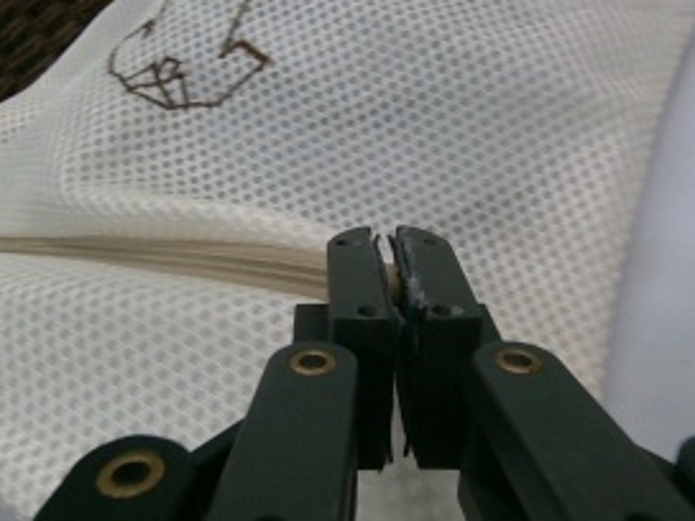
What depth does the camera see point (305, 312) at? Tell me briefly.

About 3.7 inches.

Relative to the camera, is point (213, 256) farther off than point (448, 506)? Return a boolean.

True

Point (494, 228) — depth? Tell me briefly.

Roughly 5.8 inches.

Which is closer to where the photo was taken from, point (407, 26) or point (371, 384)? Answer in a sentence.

Pretty sure it's point (371, 384).

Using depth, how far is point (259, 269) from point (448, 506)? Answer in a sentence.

They're about 3.0 inches apart.

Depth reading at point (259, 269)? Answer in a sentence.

The depth is 5.9 inches.

